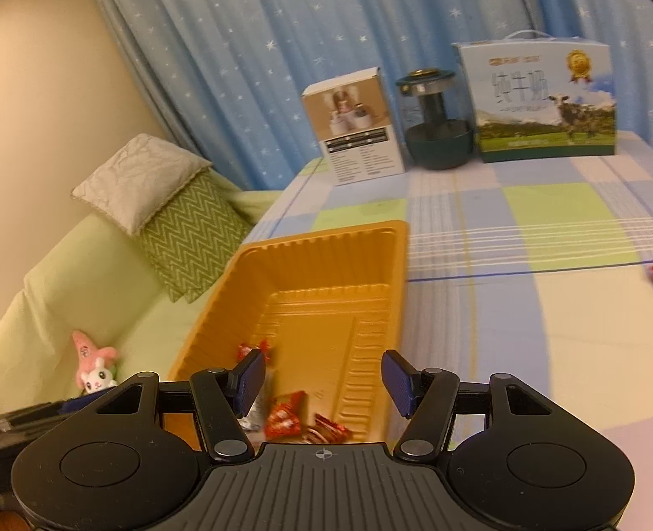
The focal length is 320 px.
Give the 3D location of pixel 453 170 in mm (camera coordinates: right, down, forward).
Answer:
(210, -158, 481)

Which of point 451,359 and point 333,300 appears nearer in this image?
point 451,359

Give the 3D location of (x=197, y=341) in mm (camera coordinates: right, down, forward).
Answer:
(-130, 75, 297)

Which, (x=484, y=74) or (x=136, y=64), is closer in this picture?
(x=484, y=74)

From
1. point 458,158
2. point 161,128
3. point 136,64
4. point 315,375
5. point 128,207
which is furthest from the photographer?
point 161,128

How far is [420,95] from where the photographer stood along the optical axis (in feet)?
1.428

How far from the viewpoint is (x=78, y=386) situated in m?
0.879

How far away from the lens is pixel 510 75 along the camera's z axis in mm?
358

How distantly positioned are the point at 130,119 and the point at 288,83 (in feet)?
2.879

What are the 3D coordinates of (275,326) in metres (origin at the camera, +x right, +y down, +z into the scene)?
(-0.060, 0.070, 0.362)

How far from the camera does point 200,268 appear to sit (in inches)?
43.18

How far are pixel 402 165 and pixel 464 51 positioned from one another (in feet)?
0.757

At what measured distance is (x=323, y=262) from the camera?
14.26 inches

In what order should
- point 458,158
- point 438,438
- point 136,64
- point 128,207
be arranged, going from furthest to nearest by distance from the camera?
1. point 136,64
2. point 128,207
3. point 458,158
4. point 438,438

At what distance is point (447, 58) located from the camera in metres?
0.621

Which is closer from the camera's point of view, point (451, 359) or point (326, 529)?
point (326, 529)

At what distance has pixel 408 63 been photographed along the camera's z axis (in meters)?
0.655

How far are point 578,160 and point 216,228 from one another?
3.655 ft

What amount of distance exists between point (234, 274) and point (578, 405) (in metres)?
0.375

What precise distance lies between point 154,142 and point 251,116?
418 millimetres

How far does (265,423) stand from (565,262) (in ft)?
1.123

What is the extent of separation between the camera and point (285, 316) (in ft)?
1.206

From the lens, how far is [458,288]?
0.307m
